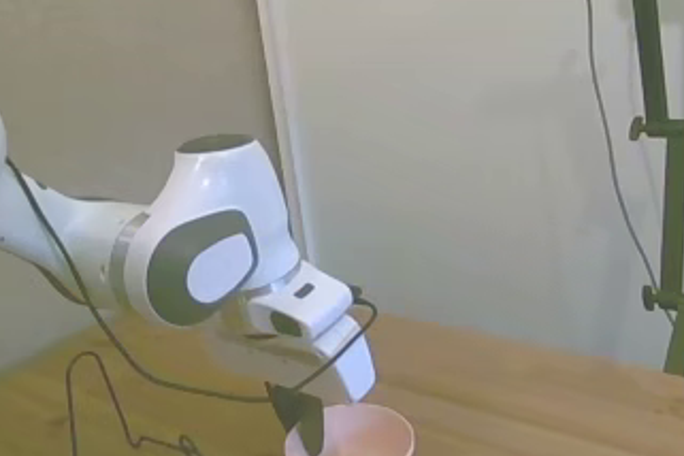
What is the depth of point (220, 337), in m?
0.84
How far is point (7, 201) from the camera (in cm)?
65.6
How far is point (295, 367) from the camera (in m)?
0.78
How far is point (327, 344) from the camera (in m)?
0.73
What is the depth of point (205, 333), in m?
0.85
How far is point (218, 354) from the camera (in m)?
0.85
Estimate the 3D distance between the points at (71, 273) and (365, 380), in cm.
27.3
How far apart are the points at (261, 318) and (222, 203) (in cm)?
11.7
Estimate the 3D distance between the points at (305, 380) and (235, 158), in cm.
22.4
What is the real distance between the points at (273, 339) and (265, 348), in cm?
3.4
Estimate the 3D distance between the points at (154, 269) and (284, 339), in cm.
16.0
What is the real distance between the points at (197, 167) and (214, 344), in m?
0.23
